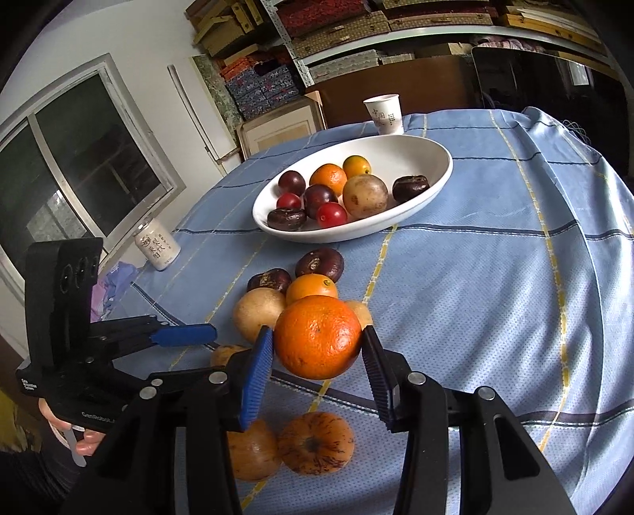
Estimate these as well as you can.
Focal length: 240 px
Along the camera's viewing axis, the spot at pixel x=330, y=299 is 0.125 meters out.
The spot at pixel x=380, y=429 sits 0.117 meters from the camera.
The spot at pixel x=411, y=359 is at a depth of 0.141 meters.
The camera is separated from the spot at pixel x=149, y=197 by 1.162 meters.
